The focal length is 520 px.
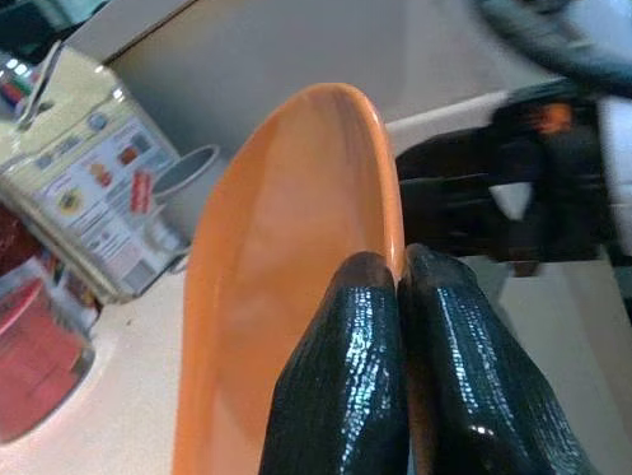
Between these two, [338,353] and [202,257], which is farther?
[202,257]

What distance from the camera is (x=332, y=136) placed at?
16.9cm

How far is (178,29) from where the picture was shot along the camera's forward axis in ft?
1.638

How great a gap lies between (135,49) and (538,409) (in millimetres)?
577

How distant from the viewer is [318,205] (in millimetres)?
180

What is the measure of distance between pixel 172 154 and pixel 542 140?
1.544ft

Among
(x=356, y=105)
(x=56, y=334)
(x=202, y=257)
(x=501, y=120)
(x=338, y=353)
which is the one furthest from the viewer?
(x=56, y=334)

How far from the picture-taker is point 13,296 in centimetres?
50.0

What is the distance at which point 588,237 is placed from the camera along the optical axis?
15.6 centimetres

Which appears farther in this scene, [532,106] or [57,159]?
[57,159]

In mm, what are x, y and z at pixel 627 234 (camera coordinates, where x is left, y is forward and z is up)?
(-93, 148, 1)

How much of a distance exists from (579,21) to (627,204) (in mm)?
54

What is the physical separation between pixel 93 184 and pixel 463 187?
0.430 metres

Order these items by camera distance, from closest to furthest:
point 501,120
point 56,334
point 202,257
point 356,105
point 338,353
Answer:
point 338,353
point 356,105
point 501,120
point 202,257
point 56,334

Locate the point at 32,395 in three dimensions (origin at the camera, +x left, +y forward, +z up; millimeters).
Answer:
(232, 442, -129)

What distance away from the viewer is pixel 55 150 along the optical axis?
0.491m

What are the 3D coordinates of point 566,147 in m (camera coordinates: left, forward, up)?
(-0.077, 0.154, 0.028)

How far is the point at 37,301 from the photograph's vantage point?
45.5 cm

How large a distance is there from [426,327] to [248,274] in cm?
15.1

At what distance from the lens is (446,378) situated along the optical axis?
0.206ft

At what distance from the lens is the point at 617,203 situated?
0.146 metres

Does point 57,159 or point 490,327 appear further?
point 57,159

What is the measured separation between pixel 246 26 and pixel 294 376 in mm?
443
